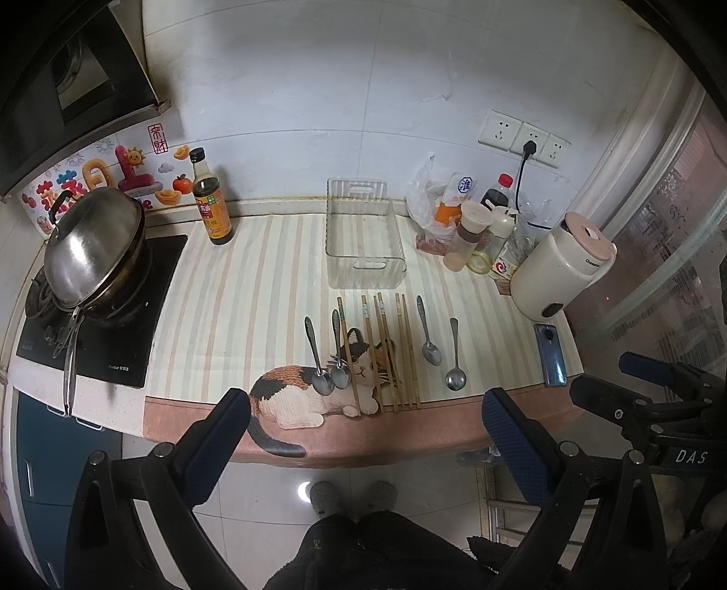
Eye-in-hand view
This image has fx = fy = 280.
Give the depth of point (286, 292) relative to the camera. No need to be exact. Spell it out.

twenty-two inches

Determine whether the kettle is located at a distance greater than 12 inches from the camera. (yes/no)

yes

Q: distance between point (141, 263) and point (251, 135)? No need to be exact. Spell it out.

fourteen inches

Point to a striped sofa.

not in frame

